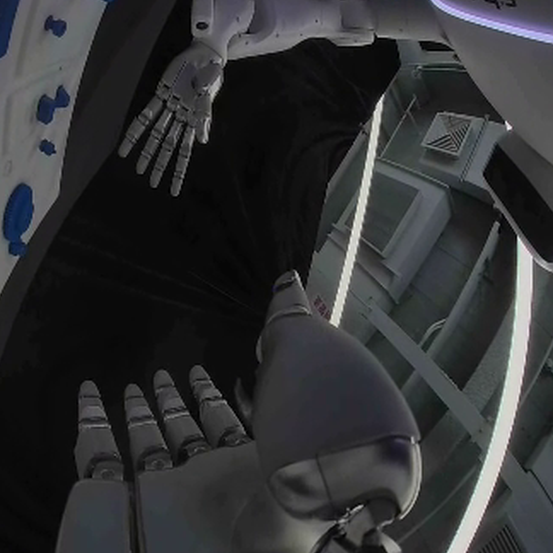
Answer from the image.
camera range to the surface at (371, 258) (m) = 2.39
the surface at (388, 323) vs the surface at (101, 161) nearer camera = surface at (101, 161)
the surface at (429, 366) camera distance (m) = 1.84
the surface at (400, 232) z distance from camera (m) = 2.25
the surface at (429, 296) depth estimate (m) = 2.21
the surface at (55, 192) camera depth (m) = 0.25
straight-line distance the surface at (388, 323) to the surface at (371, 258) (m) = 0.58
